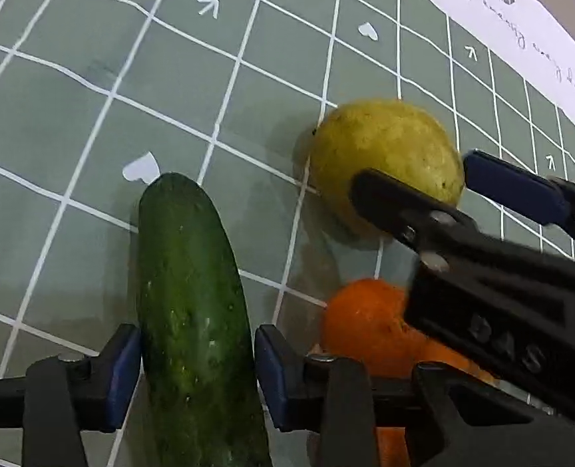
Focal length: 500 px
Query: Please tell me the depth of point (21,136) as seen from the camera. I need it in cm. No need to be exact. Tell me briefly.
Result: It's about 17cm away.
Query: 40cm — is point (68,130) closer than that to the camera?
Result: yes
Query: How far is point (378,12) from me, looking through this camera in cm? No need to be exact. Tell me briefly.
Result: Its depth is about 30cm.
